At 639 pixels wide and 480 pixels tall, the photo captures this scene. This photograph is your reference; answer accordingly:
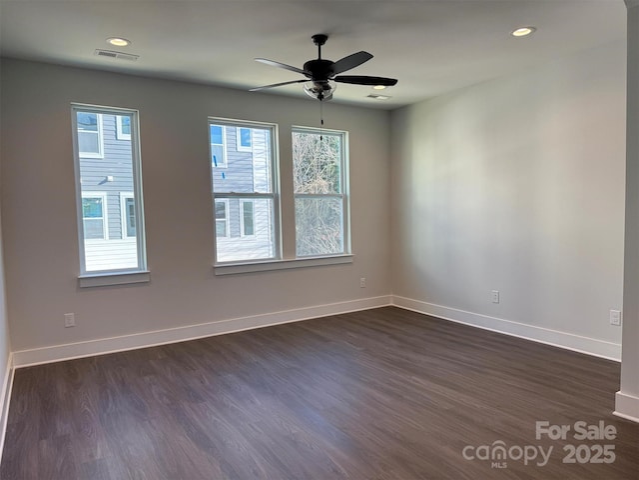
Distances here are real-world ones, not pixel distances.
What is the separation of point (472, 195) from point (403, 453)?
3227mm

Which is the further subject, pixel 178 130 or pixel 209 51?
pixel 178 130

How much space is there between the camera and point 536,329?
13.8ft

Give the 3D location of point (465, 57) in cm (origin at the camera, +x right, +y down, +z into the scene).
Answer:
(127, -158, 377)

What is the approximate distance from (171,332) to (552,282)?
3737mm

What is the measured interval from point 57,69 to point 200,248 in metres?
2.04

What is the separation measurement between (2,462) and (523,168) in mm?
4551

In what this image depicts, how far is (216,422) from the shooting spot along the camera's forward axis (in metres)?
2.67

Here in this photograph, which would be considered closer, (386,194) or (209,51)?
(209,51)

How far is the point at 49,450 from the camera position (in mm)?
2377

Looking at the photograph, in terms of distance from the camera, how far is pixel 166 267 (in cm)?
435

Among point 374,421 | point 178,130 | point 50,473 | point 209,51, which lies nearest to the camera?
point 50,473

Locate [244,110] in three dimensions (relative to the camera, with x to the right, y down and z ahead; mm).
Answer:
(-824, -1413, 4738)

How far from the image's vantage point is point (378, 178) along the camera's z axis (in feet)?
19.1

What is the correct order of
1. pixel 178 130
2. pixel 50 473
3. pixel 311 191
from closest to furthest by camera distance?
pixel 50 473 < pixel 178 130 < pixel 311 191

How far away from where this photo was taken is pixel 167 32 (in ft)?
10.2

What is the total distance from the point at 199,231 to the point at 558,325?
143 inches

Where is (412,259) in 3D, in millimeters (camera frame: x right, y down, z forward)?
(1213, 253, 5633)

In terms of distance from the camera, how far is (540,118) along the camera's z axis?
4.07m

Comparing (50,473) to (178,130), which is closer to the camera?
(50,473)

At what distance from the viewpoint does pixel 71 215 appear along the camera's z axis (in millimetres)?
3887

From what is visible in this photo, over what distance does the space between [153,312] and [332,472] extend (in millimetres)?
2809

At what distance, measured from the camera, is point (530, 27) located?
314cm
